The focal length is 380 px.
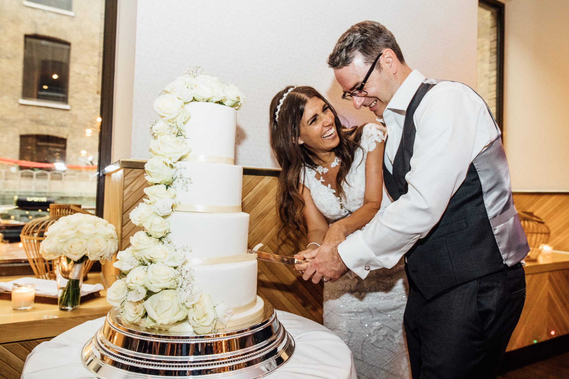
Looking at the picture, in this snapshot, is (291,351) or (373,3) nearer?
(291,351)

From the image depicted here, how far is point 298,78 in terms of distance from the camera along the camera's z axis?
2.87m

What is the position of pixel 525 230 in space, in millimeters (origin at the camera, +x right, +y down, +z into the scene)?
(2557, 430, 4008)

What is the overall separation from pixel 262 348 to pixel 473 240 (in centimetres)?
85

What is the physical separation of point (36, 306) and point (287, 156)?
68.3 inches

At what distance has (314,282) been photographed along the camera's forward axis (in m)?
1.78

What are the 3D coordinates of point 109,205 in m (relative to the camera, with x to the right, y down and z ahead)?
(-1.29, 0.12, 2.78)

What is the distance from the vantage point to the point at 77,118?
3.07 metres

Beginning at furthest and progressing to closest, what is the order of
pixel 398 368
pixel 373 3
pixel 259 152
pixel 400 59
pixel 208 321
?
pixel 373 3 → pixel 259 152 → pixel 398 368 → pixel 400 59 → pixel 208 321

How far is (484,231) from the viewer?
138 cm

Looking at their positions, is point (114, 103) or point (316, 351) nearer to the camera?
point (316, 351)

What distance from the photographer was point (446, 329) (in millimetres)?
1449

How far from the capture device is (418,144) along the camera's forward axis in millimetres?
1459

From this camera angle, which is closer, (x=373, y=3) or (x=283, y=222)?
(x=283, y=222)

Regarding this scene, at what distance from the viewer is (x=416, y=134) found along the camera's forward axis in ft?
4.92

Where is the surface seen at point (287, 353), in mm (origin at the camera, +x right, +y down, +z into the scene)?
(13, 596, 1370)

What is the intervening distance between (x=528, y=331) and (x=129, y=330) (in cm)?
359

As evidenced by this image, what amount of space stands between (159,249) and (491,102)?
191 inches

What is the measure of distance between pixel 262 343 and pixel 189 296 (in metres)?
0.31

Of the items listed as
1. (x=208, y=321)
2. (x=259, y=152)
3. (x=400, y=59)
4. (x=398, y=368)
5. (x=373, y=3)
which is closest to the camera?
(x=208, y=321)

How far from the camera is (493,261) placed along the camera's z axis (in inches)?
54.7

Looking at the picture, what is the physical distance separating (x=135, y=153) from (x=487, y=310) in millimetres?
2009

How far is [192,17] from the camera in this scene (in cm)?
247
